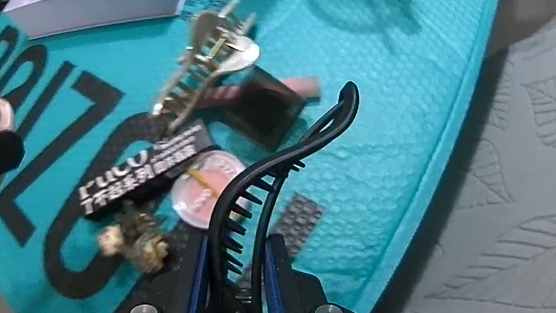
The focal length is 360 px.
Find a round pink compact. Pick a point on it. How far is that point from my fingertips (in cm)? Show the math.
Where the fingertips would meet: pixel (239, 247), depth ≈ 12.9 cm
Round pink compact: pixel (196, 192), depth ≈ 24.7 cm
Forward = object depth - fingertip depth = 24.7 - 12.9 = 11.8 cm
Right of the fingertips ≈ -2.9 cm
Down from the fingertips ≈ -0.6 cm
Distance = √(forward² + right² + down²) = √(11.8² + (-2.9)² + (-0.6)²) = 12.2 cm
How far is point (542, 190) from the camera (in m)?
0.207
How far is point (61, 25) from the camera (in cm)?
36.6
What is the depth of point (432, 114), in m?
0.232
